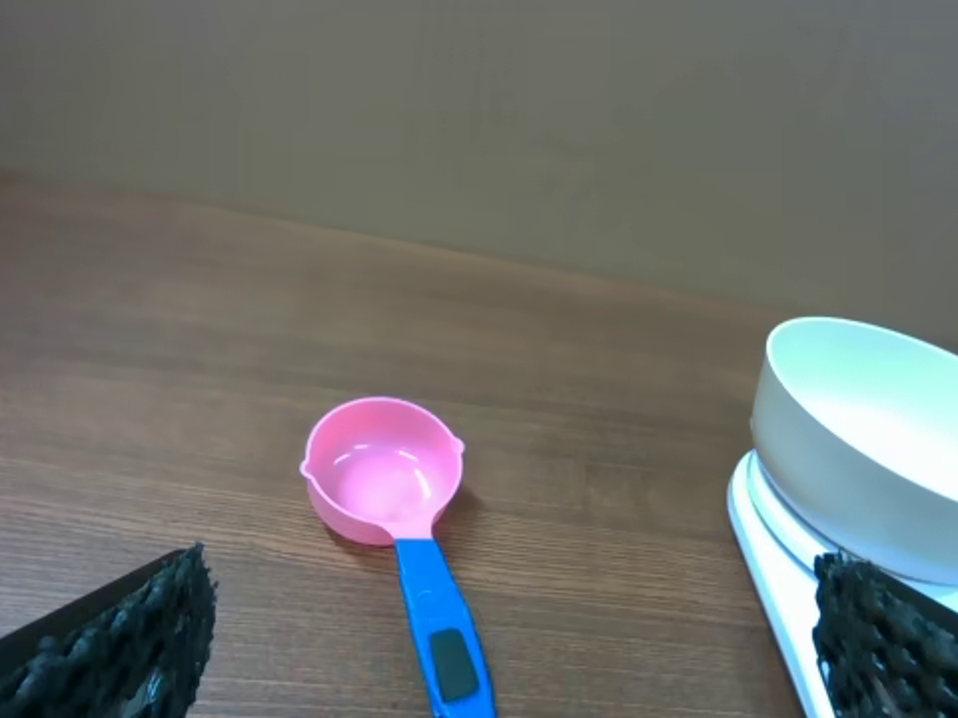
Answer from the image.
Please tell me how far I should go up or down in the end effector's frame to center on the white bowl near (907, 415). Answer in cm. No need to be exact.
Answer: 13 centimetres down
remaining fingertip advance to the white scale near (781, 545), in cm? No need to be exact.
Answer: ~18 centimetres
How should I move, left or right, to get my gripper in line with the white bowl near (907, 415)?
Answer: right
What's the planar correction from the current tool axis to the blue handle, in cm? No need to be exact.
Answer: 3 centimetres left; 14 centimetres down
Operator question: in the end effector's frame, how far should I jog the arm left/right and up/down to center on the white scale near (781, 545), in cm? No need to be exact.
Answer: 13 centimetres right; 16 centimetres down
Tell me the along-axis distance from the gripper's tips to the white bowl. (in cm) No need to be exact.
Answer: ~27 centimetres
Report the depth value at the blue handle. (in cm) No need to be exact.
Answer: ~25 centimetres
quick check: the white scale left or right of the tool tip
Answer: right
